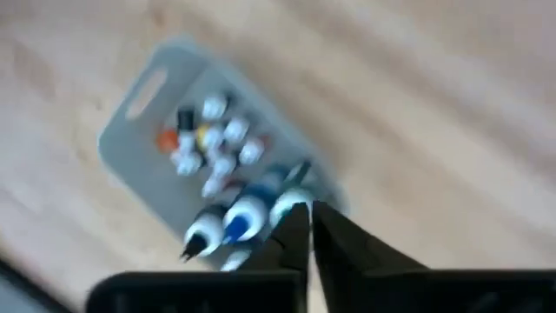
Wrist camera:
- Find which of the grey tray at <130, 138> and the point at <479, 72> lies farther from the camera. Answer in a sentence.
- Of the grey tray at <130, 138> and the point at <479, 72>, the one with the larger depth is the grey tray at <130, 138>.
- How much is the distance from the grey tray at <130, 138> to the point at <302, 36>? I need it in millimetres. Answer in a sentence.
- The distance from the grey tray at <130, 138> to the point at <302, 36> is 191 millimeters.
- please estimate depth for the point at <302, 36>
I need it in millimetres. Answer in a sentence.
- The depth of the point at <302, 36> is 253 millimeters.
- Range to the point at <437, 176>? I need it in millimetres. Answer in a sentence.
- From the lens, the point at <437, 176> is about 260 millimeters away.
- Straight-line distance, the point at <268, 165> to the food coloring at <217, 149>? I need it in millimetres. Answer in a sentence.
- The segment joining the point at <268, 165> and the food coloring at <217, 149> has a length of 55 millimeters.
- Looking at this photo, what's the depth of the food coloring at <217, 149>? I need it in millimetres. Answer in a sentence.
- The distance from the camera to the food coloring at <217, 149> comes out to 290 millimeters.
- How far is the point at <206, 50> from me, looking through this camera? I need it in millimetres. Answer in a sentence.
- The estimated depth of the point at <206, 50> from the camera is 278 millimeters.
